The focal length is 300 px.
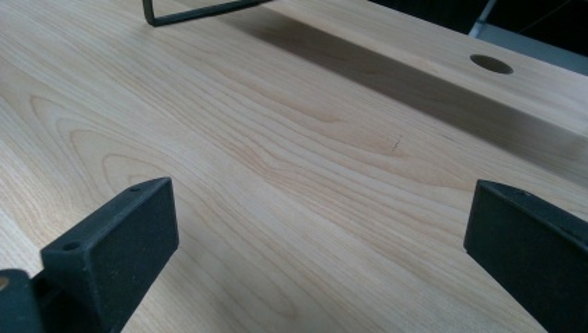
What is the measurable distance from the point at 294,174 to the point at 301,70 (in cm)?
9.9

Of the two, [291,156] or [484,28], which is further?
[484,28]

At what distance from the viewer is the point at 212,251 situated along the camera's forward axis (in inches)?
3.71

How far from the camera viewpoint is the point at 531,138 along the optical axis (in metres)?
0.182

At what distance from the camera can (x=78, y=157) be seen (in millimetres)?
113

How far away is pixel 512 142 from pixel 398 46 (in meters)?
0.129

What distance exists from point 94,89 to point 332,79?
13.3 centimetres

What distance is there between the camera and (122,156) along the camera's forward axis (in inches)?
4.62

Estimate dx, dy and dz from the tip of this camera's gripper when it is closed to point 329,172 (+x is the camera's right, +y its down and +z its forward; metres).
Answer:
(0.007, -0.004, 0.017)

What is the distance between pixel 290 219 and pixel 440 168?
0.083 metres

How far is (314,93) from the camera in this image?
7.01 inches

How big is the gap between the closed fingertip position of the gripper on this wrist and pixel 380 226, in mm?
29

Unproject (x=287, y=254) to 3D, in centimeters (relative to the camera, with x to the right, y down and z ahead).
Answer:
(-0.2, 2.9, 9.8)

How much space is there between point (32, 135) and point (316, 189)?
114 mm

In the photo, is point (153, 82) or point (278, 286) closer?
point (278, 286)

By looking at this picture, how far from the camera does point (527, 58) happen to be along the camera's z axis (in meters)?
0.299

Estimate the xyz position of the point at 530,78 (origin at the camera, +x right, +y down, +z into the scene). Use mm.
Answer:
(204, -76, 258)

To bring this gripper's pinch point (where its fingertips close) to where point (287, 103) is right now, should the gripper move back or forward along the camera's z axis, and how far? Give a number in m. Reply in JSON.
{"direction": "forward", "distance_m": 0.053}

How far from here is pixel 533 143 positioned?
0.177m

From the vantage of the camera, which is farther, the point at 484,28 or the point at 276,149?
the point at 484,28

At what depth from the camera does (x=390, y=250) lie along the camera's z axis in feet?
0.347

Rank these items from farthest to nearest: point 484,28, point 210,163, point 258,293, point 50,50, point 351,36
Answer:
point 484,28 → point 351,36 → point 50,50 → point 210,163 → point 258,293

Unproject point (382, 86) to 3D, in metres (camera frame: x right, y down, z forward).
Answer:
(0.059, -0.053, 0.200)

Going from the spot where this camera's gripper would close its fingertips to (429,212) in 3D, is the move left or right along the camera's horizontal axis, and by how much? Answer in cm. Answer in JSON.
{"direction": "right", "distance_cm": 4.6}

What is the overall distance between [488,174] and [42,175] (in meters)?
0.190

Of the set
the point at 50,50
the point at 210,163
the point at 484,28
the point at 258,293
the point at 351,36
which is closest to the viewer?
the point at 258,293

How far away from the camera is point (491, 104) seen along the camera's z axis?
208 mm
